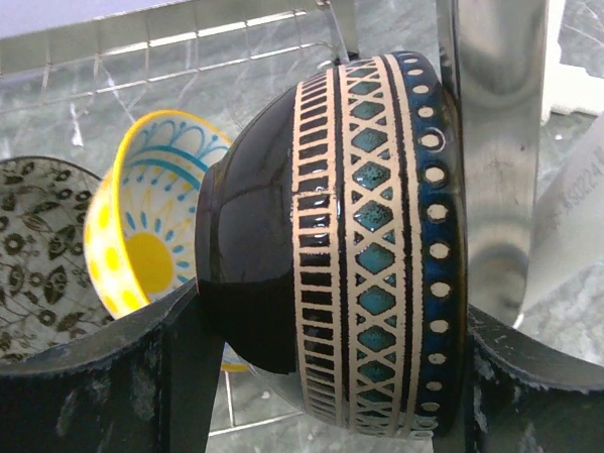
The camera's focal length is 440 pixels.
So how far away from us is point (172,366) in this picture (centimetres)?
10
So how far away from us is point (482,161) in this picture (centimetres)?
10
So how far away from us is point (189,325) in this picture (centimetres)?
11
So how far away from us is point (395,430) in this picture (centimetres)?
10
